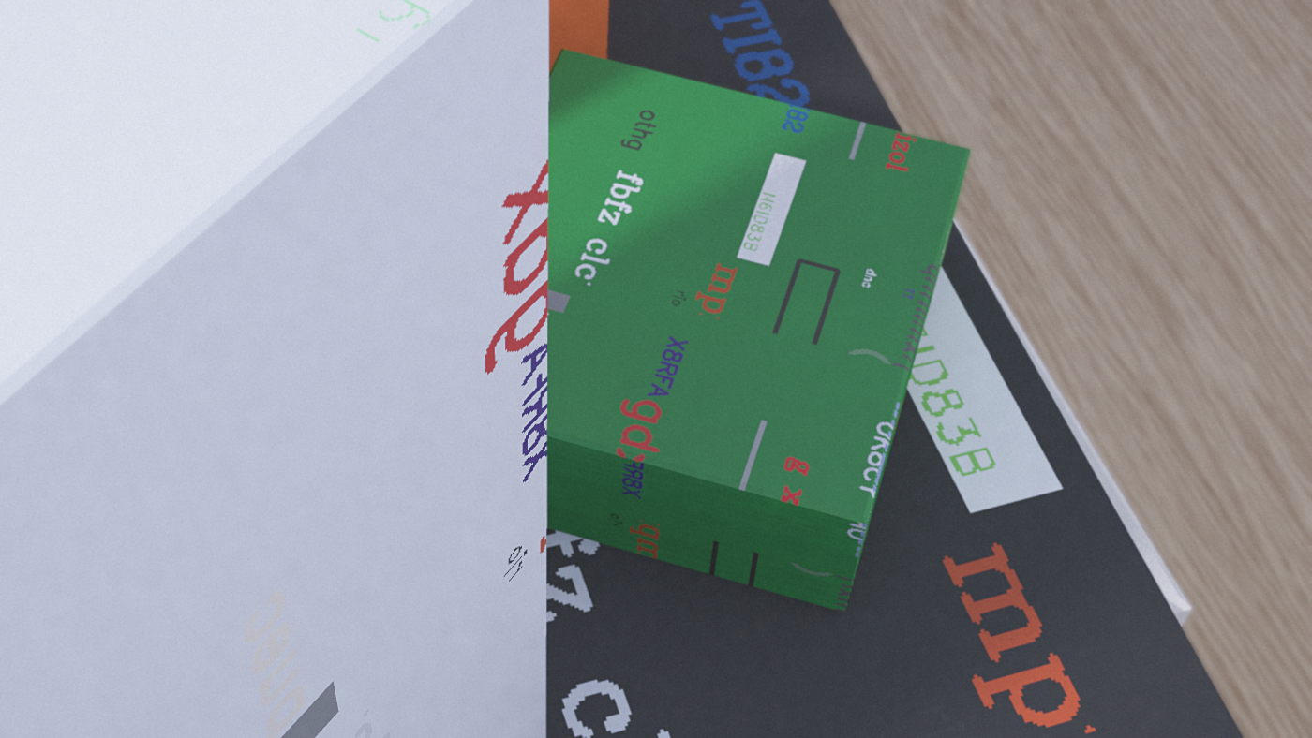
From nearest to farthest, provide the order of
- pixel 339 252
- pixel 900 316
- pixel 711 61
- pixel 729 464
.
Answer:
1. pixel 339 252
2. pixel 729 464
3. pixel 900 316
4. pixel 711 61

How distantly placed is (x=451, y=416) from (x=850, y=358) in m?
0.121

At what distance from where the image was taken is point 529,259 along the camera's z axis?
0.203 m

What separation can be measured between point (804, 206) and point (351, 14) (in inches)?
7.04

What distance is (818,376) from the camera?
1.021 feet

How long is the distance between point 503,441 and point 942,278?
0.160 metres

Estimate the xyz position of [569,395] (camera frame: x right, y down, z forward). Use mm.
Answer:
(-14, 4, 306)

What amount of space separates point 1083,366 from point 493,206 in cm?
127.5

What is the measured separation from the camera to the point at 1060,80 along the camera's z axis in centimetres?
160.6

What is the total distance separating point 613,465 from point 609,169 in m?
0.061

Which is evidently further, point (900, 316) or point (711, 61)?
point (711, 61)

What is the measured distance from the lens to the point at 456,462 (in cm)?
21.3

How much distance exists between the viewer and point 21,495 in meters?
0.145

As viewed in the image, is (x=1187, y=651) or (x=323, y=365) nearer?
(x=323, y=365)

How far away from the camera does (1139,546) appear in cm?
32.8

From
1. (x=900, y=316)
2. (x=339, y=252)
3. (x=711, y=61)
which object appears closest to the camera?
(x=339, y=252)

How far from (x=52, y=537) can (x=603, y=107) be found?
0.207 metres

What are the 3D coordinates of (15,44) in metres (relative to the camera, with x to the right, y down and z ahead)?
(-0.053, -0.027, 0.158)

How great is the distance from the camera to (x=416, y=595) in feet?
0.729

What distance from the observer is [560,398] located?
1.004 feet

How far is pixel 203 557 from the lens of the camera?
174 mm

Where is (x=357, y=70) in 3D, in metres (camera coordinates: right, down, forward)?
(-0.025, -0.025, 0.159)

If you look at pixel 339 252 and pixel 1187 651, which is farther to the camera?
pixel 1187 651
